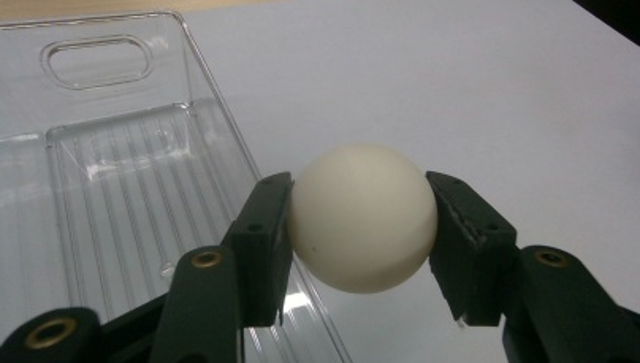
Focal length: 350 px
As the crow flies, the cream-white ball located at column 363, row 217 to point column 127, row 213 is 186 mm.
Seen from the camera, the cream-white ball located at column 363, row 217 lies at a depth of 71 mm.
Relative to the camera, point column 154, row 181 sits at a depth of 222 mm.
